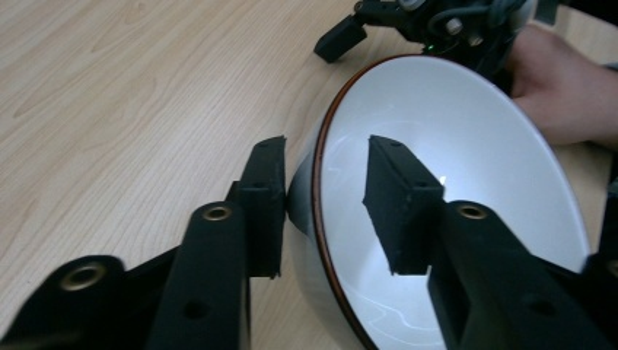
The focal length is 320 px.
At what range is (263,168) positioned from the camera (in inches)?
3.61

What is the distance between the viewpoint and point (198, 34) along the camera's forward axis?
278 millimetres

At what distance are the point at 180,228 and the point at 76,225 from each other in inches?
2.66

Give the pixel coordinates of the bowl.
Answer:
[454,162]

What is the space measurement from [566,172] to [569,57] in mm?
91

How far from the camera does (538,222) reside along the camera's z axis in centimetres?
16.5

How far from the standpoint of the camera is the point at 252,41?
0.280 metres

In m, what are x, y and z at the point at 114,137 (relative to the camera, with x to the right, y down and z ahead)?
(-0.145, -0.028, 0.235)

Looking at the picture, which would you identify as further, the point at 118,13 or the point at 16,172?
the point at 118,13

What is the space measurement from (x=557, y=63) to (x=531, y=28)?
3.0 centimetres

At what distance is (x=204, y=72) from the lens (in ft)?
0.864

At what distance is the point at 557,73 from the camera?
8.38 inches

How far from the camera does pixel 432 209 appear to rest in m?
0.081

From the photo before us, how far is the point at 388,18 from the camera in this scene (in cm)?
21.8

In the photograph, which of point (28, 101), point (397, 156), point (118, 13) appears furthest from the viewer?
point (118, 13)

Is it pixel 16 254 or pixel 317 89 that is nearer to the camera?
pixel 16 254

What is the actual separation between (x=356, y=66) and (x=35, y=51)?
26.8 cm

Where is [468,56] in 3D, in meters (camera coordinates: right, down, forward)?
(0.095, -0.071, 0.187)
